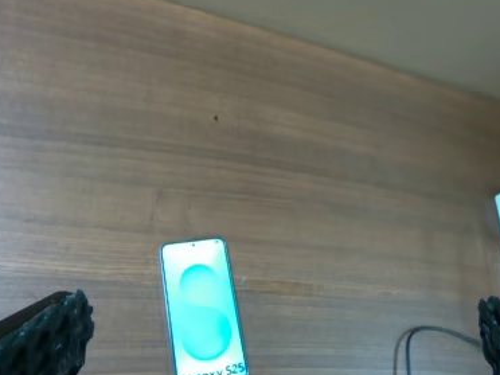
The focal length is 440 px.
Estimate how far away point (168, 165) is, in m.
0.50
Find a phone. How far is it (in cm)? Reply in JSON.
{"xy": [206, 338], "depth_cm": 42.8}
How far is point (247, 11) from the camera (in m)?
0.63
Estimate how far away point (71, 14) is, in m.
0.53
